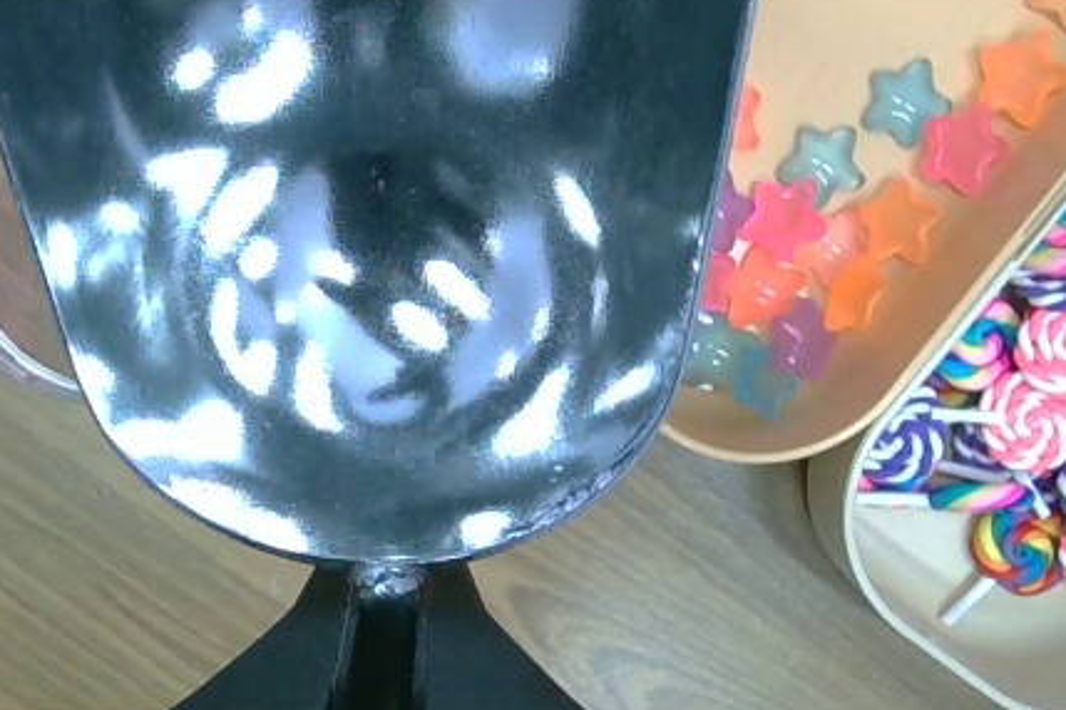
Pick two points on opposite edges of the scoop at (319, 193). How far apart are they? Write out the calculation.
Real size ≈ 6.0 cm
Edges: (18, 193), (714, 193)
Size in the image = 714 − 18 = 696 px
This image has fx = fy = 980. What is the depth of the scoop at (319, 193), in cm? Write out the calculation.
Distance = focal length × real size / size in the image = 980 × 6.0 / 696 = 8.4 cm
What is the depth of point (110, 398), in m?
0.091
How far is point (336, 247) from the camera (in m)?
0.088
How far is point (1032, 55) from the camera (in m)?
0.239
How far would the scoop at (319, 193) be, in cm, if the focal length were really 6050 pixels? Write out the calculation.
Distance = focal length × real size / size in the image = 6050 × 6.0 / 696 = 52.2 cm
